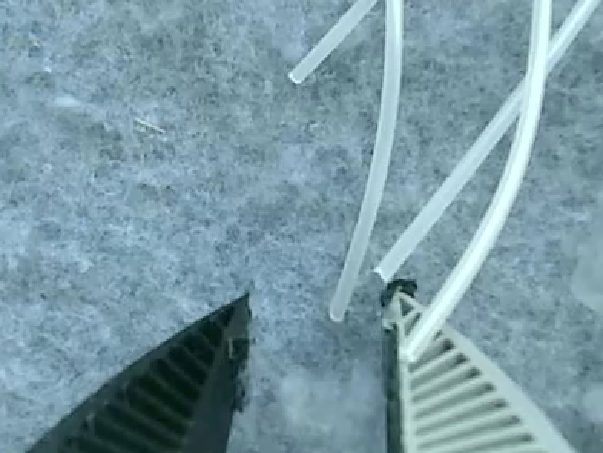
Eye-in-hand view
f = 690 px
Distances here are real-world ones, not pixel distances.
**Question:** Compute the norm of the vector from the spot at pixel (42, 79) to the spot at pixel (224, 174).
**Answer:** Around 43 millimeters, point to point.

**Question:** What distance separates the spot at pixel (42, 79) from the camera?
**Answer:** The depth is 139 millimeters.

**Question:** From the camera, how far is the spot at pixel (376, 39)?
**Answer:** The camera is 134 millimeters from the spot at pixel (376, 39).

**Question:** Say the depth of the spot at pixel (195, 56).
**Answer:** About 136 millimeters.

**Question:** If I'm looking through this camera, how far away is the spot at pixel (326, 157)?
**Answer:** 133 millimeters, roughly.

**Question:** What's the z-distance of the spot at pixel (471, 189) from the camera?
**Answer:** Roughly 131 millimeters from the viewpoint.

